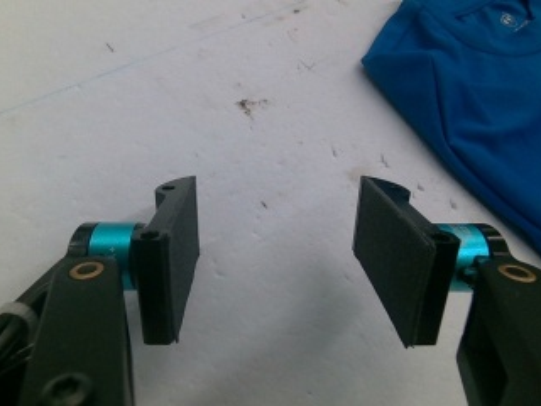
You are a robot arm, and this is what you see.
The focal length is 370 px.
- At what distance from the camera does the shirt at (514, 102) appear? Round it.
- Somewhere near 18 centimetres.
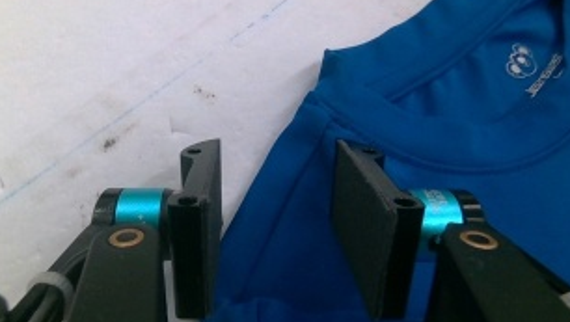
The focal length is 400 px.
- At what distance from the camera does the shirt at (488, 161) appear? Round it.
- Somewhere near 13 centimetres.
